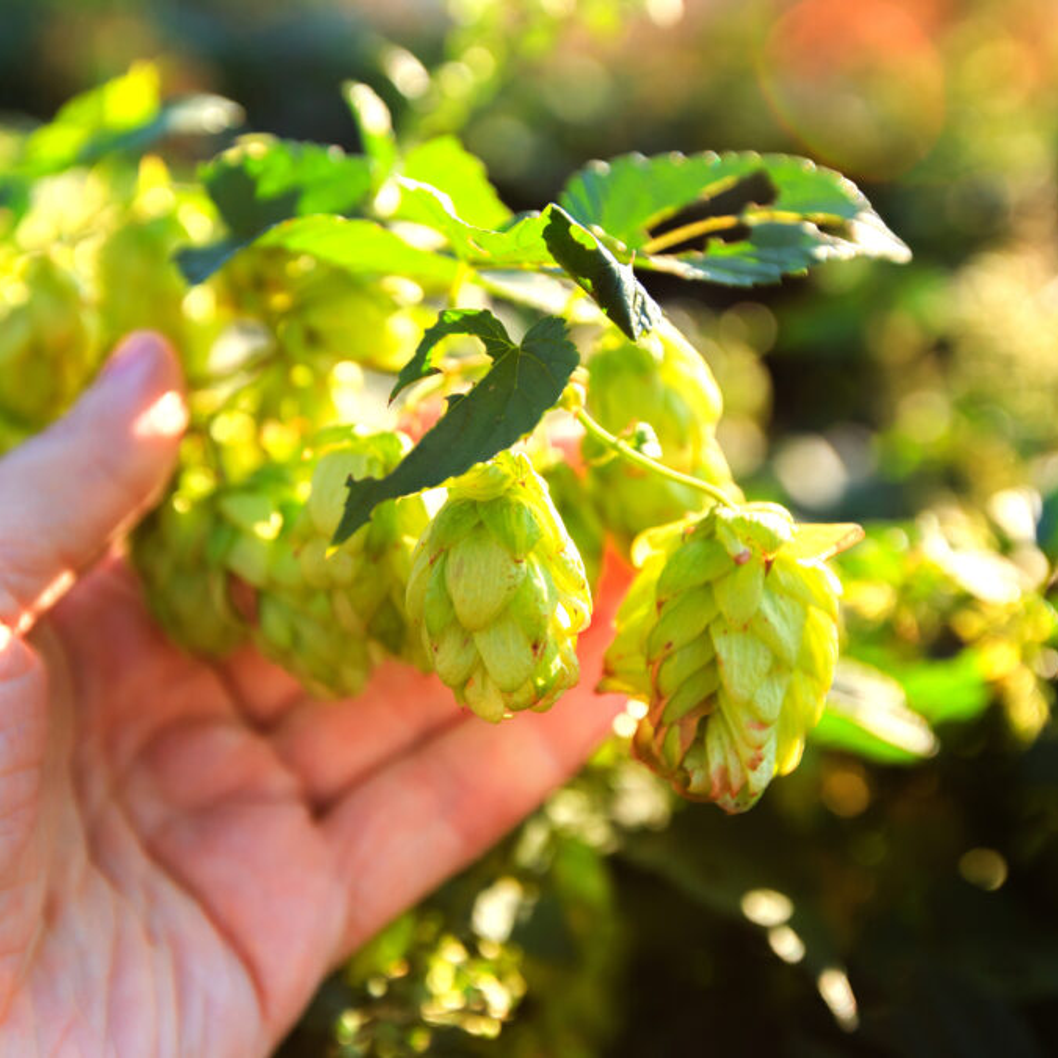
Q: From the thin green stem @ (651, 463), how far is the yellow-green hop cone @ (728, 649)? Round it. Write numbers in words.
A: three centimetres
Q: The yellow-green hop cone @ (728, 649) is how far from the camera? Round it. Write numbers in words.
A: twenty-one centimetres
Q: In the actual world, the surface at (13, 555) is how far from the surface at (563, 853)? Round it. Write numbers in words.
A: fourteen centimetres
